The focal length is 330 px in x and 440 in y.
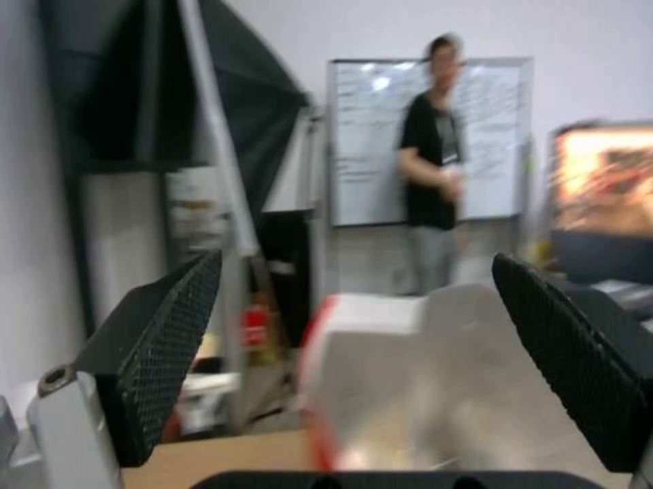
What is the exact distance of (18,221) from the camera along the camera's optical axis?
597mm

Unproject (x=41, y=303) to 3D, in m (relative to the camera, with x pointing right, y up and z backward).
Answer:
(-0.538, -0.081, -0.619)

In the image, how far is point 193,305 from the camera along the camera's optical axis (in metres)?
0.099

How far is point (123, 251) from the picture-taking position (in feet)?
2.706

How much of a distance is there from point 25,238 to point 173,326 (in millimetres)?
723

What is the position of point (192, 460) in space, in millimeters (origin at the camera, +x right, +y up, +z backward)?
(-258, -310, -633)

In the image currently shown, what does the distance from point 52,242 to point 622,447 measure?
2.682 ft

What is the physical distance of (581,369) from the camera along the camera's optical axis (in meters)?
0.079

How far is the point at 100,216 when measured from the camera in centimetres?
75.5

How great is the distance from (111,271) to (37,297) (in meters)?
0.179

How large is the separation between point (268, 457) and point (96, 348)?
62.2 centimetres

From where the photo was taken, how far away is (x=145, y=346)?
2.91 inches

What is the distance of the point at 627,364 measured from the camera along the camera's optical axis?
2.67 inches

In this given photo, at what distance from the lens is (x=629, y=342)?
7.3 cm

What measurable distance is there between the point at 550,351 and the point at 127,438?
0.352 ft

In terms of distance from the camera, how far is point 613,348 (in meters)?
0.071

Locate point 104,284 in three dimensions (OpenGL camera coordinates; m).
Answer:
(-0.517, -0.067, -0.763)
